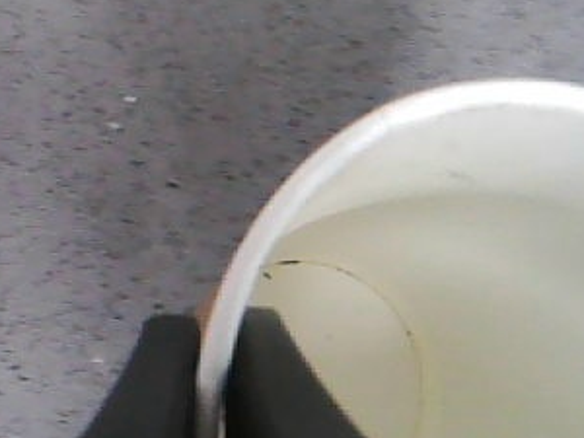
Question: Which of the two, the spot at 71,111 or the spot at 376,349, is further from the camera?
Answer: the spot at 71,111

Question: is the spot at 187,257 closer than 20 cm to the camera
Write 1 for yes and 0 for no.
Answer: 0

Question: Can you tell how far the spot at 396,115 is from the camera?
Answer: roughly 11.5 cm

